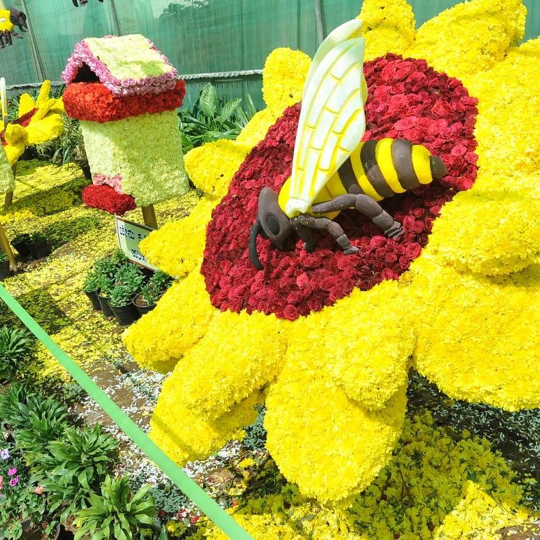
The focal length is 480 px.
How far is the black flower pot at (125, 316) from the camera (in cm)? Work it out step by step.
Edges: (116, 306), (126, 326)
Physical span ≈ 20.7 cm
Apparent span = √((126 - 116)² + (326 - 306)²) = 22 px
Distance = focal length · physical span / apparent span = 480 · 20.7 / 22 = 451.6 cm
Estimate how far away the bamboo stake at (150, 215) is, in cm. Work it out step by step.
Edges: (146, 205), (152, 229)
Physical span ≈ 22.5 cm
Apparent span = √((152 - 146)² + (229 - 205)²) = 25 px
Distance = focal length · physical span / apparent span = 480 · 22.5 / 25 = 432.0 cm
